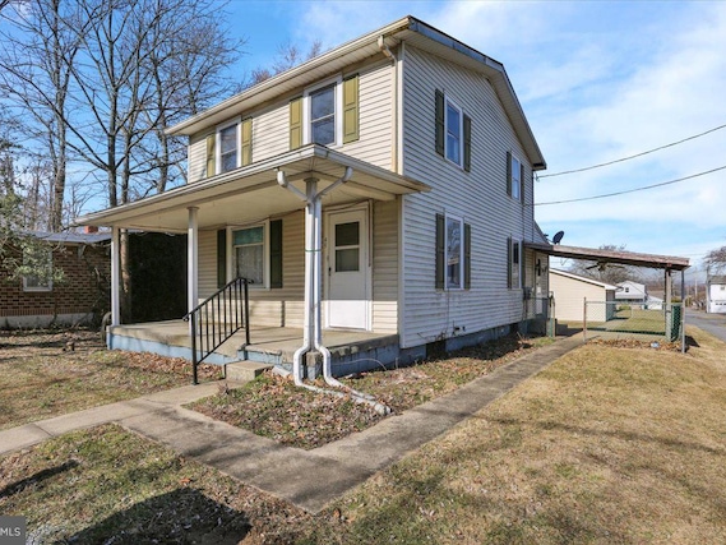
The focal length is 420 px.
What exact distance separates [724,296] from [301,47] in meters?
38.4

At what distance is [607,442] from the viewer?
411cm

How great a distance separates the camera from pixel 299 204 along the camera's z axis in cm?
759

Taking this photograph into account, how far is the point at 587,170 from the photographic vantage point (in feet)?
56.7

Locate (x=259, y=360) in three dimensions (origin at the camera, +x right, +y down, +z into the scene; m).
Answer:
(-1.49, 1.27, 5.95)

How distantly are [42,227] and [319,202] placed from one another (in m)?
17.5

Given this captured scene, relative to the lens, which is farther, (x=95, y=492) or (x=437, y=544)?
(x=95, y=492)

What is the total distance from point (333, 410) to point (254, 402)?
3.08 feet

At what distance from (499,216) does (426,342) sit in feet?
17.7

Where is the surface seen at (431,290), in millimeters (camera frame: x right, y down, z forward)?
(1268, 331, 7791)

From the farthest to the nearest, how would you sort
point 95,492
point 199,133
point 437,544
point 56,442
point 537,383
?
1. point 199,133
2. point 537,383
3. point 56,442
4. point 95,492
5. point 437,544

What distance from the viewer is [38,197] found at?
15.5 metres

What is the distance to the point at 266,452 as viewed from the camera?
3.54 m

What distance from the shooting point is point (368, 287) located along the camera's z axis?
7143 millimetres

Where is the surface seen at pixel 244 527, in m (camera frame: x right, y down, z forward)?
(-0.72, 1.54, 2.49)

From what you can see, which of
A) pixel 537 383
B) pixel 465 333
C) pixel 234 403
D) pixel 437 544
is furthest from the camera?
pixel 465 333

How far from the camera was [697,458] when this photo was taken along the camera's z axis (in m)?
3.90

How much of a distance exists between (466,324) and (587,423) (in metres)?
4.51

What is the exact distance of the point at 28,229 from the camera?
11339mm

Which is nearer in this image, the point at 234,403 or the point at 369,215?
the point at 234,403

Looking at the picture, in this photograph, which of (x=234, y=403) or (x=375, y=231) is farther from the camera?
(x=375, y=231)

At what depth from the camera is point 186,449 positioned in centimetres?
357

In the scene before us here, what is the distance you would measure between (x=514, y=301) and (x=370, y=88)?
26.5 feet
